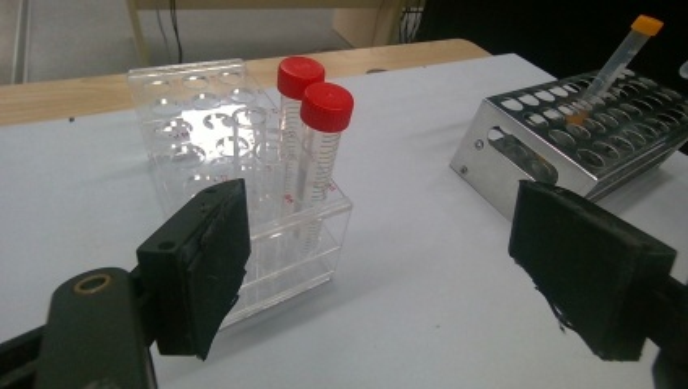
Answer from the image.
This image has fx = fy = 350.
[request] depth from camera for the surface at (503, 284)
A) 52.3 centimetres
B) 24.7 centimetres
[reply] B
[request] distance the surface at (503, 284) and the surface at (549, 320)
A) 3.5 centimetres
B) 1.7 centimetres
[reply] A
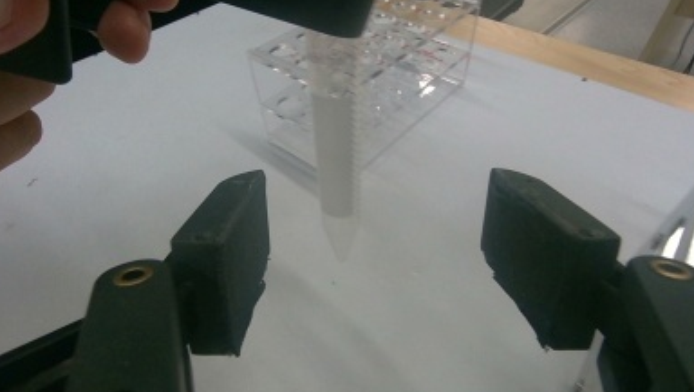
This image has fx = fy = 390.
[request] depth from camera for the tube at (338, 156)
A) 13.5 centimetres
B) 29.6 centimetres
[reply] A
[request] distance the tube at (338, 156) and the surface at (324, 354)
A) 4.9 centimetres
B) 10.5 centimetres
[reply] B
